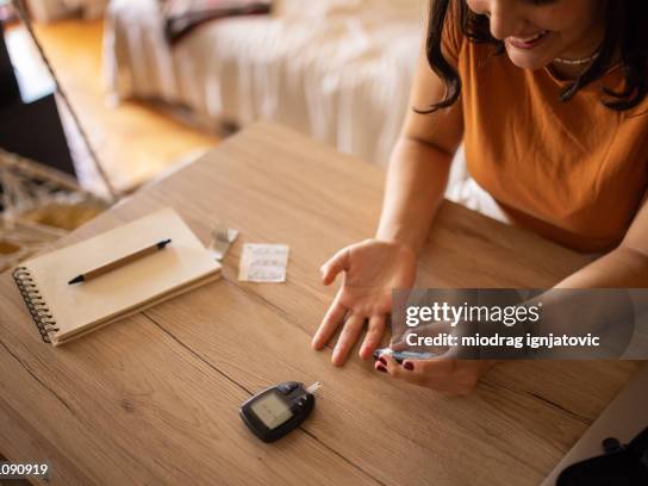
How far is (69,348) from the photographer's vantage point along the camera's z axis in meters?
0.89

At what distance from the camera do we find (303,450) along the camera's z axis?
77 cm

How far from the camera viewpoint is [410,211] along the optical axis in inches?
40.6

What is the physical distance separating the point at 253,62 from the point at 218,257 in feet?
4.80

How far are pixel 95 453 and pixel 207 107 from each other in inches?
79.1

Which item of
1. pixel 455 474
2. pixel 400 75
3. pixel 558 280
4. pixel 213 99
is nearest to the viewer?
pixel 455 474

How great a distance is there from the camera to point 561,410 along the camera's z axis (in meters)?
0.80

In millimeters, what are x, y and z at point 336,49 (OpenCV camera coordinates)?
(42, -649, 2201)

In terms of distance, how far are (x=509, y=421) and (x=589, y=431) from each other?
0.09 meters

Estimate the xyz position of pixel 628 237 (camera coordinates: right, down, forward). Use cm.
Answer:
(41, -1, 89)

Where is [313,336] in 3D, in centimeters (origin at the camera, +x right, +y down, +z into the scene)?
(-1, 13, 90)

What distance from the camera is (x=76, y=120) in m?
1.37

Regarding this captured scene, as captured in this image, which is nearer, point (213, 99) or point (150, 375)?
point (150, 375)

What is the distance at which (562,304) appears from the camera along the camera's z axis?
0.86 metres

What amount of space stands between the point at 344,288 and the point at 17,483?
0.61 m

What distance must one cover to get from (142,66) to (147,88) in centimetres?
11

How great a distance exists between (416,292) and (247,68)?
1612 mm

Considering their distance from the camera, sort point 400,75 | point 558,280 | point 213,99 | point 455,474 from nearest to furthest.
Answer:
point 455,474
point 558,280
point 400,75
point 213,99

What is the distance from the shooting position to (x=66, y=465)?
76 cm

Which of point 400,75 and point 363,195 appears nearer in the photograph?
point 363,195

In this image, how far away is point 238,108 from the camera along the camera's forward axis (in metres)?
2.49

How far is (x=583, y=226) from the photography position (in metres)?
1.02

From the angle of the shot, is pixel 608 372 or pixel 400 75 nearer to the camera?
pixel 608 372
